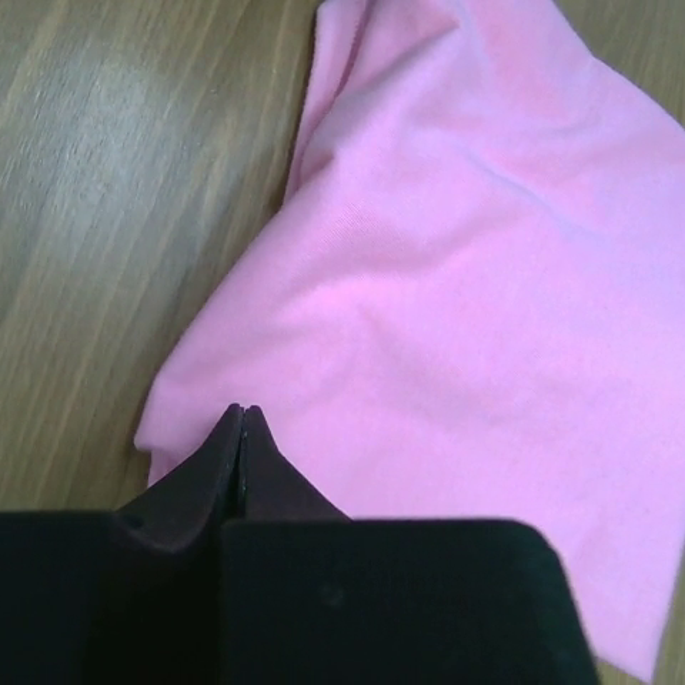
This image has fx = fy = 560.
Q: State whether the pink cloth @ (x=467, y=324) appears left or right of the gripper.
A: right
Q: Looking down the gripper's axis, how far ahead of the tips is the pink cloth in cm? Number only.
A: 4.0
